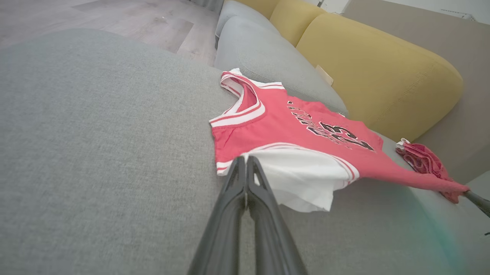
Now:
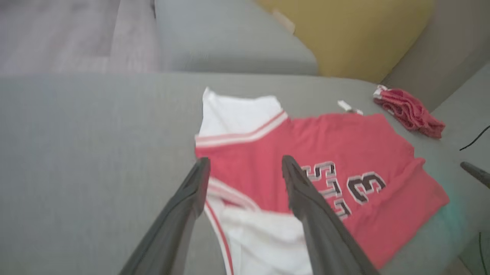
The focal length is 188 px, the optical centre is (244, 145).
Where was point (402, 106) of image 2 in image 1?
[423, 159]
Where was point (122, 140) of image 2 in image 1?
[189, 90]
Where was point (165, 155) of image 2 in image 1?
[218, 111]
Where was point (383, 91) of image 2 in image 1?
[405, 143]
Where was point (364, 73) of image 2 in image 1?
[389, 133]
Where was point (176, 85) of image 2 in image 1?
hidden
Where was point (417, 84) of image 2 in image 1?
[440, 158]
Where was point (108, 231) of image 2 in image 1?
[165, 135]
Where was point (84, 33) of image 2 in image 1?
[157, 39]
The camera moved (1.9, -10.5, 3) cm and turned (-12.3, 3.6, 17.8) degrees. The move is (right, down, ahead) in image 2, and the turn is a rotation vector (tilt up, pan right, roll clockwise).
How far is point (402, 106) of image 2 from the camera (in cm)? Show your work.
Same point in image 1: (423, 159)
Lens distortion: too large to triangulate
Estimated depth: about 44.1 cm
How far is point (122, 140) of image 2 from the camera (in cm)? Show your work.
Same point in image 1: (189, 90)
Lens distortion: small
With the camera's turn undone = (189, 90) rotated by (12.3, -3.6, -17.8) degrees = (148, 66)
Shift in y = 66 - 140 = -74 px
Pixels from centre = 66 - 145 = -79 px
Depth = (focal length * move down - pixels from centre * move ahead) / shift = (188 * (-10.5) - (-79) * 3) / (-74) = (-1974 - (-237)) / (-74) = -1737 / (-74) = 23.5 cm
